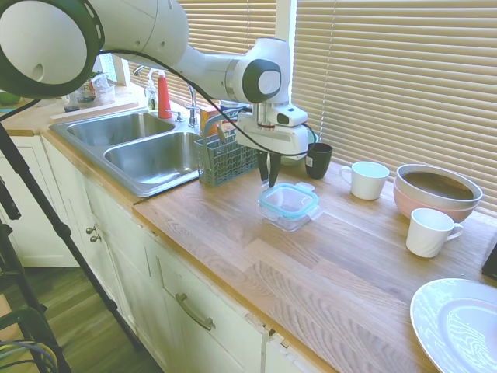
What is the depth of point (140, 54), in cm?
40.9
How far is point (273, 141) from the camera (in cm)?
72.3
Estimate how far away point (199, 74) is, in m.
0.624
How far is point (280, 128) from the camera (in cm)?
68.4
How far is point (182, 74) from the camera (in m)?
0.588
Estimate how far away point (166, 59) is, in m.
0.432
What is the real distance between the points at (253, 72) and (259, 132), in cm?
19.5
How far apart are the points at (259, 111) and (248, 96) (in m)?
0.099
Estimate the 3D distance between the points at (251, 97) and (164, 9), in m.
0.240
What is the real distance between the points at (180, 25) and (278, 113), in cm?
30.4
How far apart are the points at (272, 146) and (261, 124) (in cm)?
5.8
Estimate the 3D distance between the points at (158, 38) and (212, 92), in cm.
25.0
